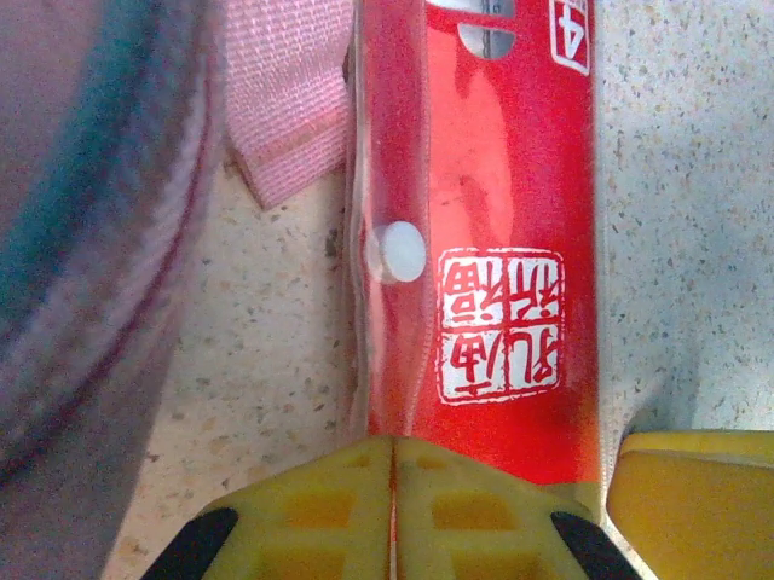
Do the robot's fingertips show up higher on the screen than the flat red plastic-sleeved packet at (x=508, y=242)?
No
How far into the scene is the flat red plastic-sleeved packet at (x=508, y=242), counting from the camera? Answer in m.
About 0.112 metres
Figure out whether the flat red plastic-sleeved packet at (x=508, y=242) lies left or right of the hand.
Right
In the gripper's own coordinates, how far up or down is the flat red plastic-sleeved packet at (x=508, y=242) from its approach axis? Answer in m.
Up by 0.032 metres
